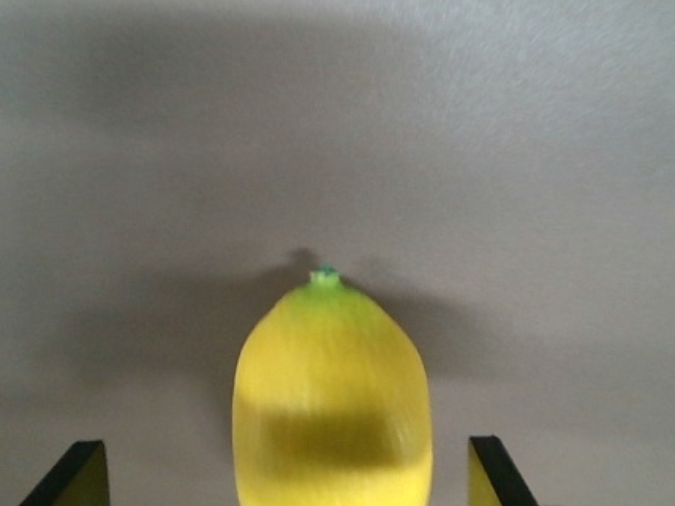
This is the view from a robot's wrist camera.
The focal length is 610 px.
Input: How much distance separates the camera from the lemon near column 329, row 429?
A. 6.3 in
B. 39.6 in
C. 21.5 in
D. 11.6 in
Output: A
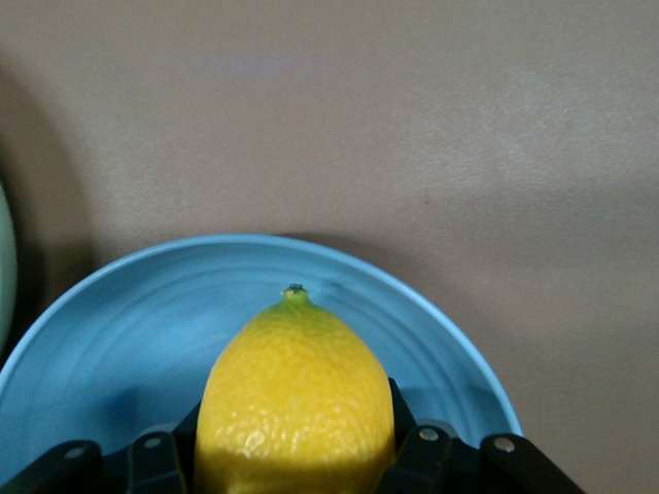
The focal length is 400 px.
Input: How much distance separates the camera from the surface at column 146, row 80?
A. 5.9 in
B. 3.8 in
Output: A
